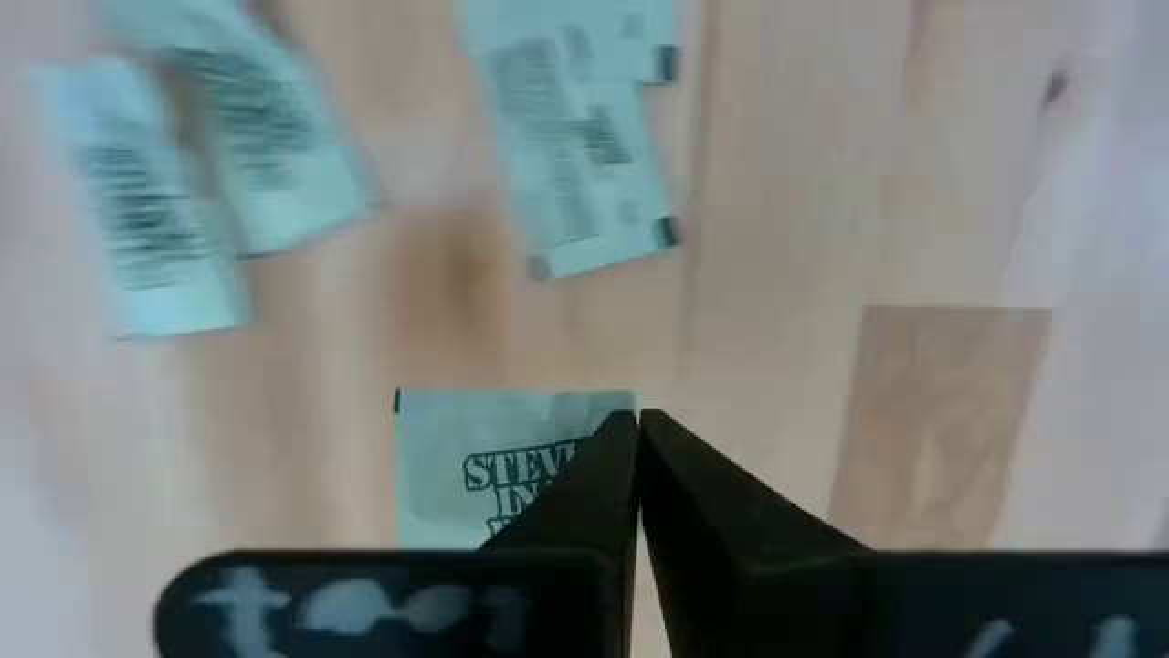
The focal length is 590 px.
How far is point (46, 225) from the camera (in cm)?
14.0
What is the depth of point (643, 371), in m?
0.148
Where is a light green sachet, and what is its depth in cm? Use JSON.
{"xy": [179, 295], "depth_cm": 14.2}
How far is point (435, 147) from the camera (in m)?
0.132
